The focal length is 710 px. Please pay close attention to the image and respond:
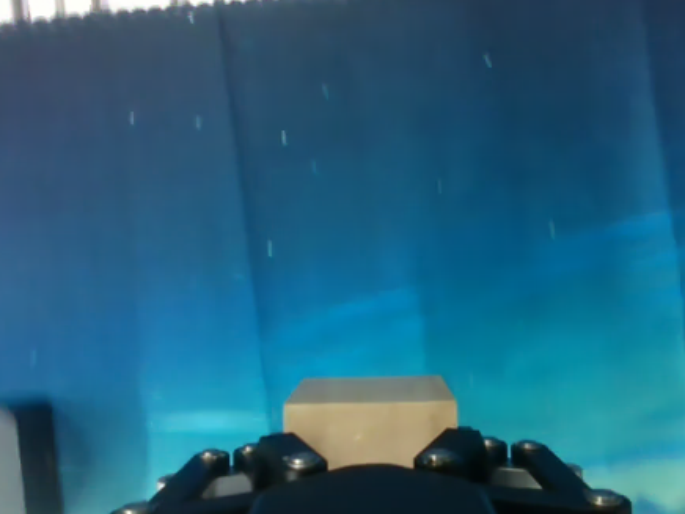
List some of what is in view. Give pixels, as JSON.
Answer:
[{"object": "block", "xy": [371, 404]}]

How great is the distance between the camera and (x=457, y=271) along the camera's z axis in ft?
1.197

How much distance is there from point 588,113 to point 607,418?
0.159 m

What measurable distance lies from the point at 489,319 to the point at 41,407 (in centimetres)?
23.3

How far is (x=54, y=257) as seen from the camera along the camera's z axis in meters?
0.371

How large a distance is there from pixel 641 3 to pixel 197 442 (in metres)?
0.320

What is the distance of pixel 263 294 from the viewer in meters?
0.369

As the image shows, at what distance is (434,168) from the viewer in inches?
14.27

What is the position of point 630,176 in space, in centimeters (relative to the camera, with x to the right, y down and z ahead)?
(14.9, -4.1, 35.9)

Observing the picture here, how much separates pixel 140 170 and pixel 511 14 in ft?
0.672

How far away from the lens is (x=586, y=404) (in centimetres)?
36.6

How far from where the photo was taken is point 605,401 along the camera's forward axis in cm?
36.5

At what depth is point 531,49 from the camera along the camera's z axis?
1.173ft

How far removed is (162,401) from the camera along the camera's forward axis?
373 mm

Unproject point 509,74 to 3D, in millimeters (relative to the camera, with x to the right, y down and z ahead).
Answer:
(86, -94, 359)
